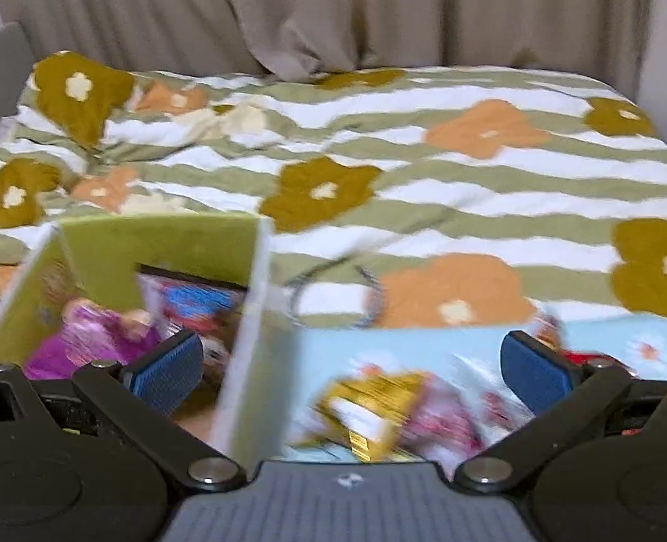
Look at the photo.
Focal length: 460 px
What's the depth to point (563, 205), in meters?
It's about 0.790 m away.
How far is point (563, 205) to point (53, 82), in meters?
They're about 1.256 m apart.
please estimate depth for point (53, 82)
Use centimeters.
Maybe 100.1 cm.
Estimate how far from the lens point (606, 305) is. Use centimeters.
63.2 cm.
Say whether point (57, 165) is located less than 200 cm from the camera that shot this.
yes
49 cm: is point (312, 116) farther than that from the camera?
yes
